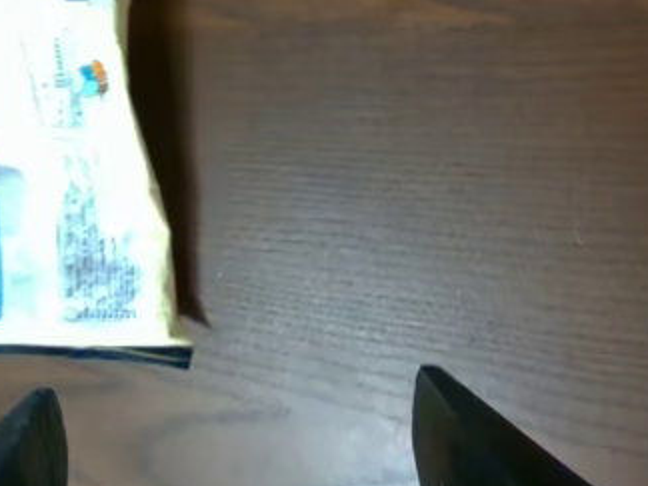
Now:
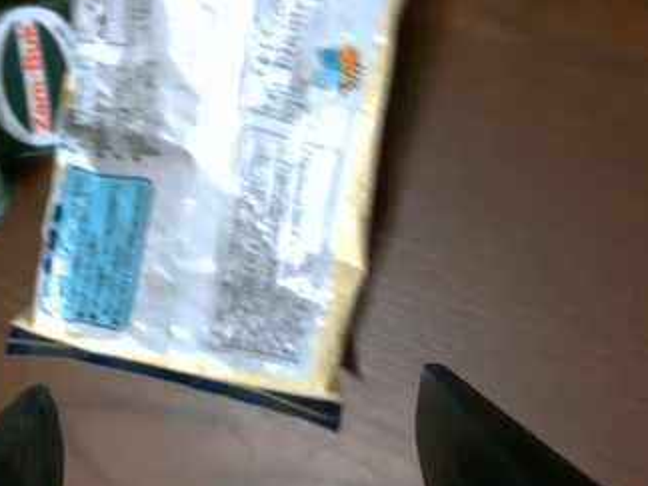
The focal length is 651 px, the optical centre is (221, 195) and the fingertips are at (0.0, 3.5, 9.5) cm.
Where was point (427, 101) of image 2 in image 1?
[193, 88]
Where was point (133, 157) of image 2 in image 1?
out of view
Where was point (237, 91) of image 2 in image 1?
[36, 113]
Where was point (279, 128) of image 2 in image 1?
[72, 134]
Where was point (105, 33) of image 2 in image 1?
out of view
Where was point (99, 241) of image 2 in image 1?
out of view
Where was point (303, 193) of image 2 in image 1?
[102, 181]
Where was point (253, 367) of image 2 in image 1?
[106, 329]
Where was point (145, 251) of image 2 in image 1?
[2, 253]
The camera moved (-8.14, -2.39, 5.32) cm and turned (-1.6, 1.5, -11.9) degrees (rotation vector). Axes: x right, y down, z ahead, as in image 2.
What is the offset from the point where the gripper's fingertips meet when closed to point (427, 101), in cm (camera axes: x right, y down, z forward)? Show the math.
Same point in image 1: (193, 88)
Lens distortion: small
Without the rotation = (193, 88) rotated by (1.6, -1.5, 11.9) degrees = (201, 64)
Disparity in x = 201 - 427 = -226 px
Pixels from centre = 201 - 221 = -20 px
Depth = (focal length · move right - pixels from centre · move ahead) / disparity = (651 · (-8.14) - (-20) · 5.32) / (-226) = (-5299.14 - (-106.4)) / (-226) = -5192.74 / (-226) = 23.0 cm
Right of the camera = (x - centre x) · depth / focal length = (427 - 221) · 23.0 / 651 = 7.3 cm
Down from the camera = (y - centre y) · depth / focal length = (101 - 195) · 23.0 / 651 = -3.3 cm
Offset = (right, down, depth) - fingertips = (7.3, -3.3, 23.0) - (0.0, 3.5, 9.5) = (7.3, -6.8, 13.5) cm
Is that point where the fingertips would close? no
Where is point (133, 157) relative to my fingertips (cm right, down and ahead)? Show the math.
Same point in image 1: out of view, so can't triangulate
Estimated depth ≈ 22.4 cm
Right of the camera = (x - centre x) · depth / focal length = (133 - 221) · 22.4 / 651 = -3.0 cm
Down from the camera = (y - centre y) · depth / focal length = (157 - 195) · 22.4 / 651 = -1.3 cm
Offset = (right, down, depth) - fingertips = (-3.0, -1.3, 22.4) - (0.0, 3.5, 9.5) = (-3.0, -4.8, 12.9) cm
Is that point where the fingertips would close? no
